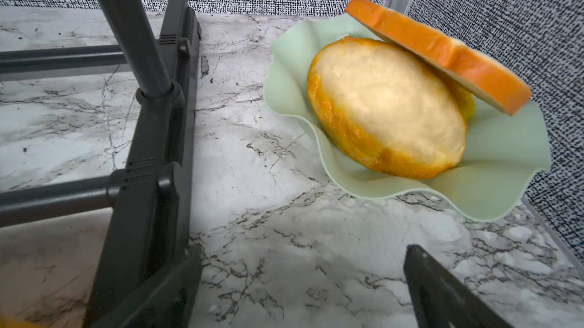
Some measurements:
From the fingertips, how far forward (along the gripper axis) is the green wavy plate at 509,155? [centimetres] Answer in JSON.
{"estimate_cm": 6.9}

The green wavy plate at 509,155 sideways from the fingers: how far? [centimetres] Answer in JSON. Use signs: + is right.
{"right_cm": 14.0}

